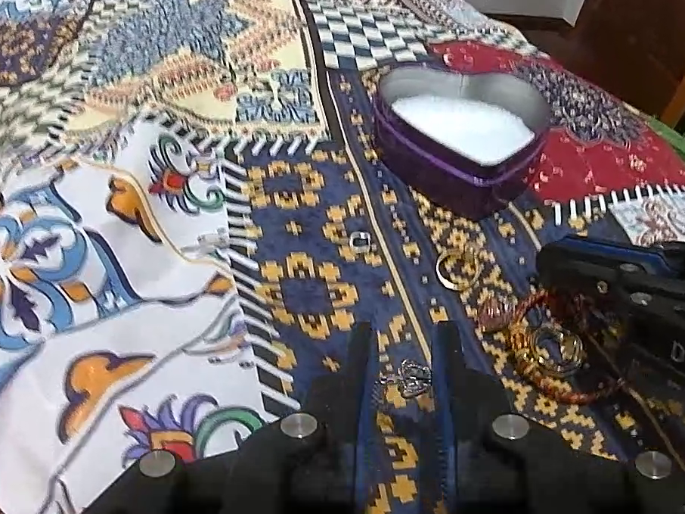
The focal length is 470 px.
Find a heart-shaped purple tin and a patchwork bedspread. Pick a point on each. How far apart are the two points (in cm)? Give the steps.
Heart-shaped purple tin: pixel (471, 188), depth ≈ 21.6 cm
Patchwork bedspread: pixel (131, 174), depth ≈ 17.6 cm
Difference in the image plane ≈ 15.0 cm
Depth difference = 21.6 − 17.6 = 4.0 cm
Straight-line distance = √(difference in the image plane² + depth difference²) = √(15.0² + 4.0²) = 15.5 cm
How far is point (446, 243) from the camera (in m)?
0.218
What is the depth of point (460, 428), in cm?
7.9
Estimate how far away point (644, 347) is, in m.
0.118
